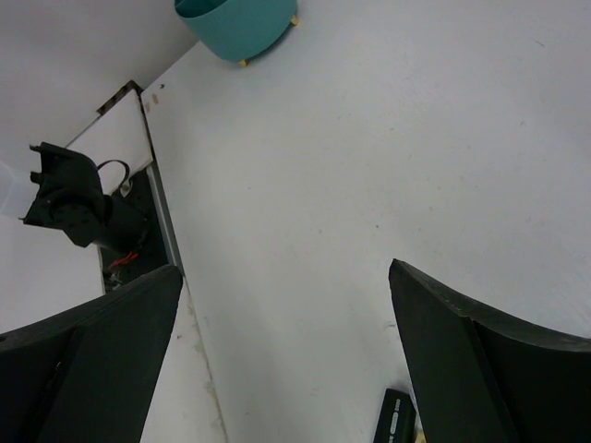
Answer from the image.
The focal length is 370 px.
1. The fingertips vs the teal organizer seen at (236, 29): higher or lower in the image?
The fingertips are lower in the image.
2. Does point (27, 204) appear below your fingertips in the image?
No.
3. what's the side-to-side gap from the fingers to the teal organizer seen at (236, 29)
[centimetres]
Roughly 6.6 cm to the left.
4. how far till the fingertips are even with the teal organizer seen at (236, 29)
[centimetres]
The teal organizer seen at (236, 29): 38.3 cm.
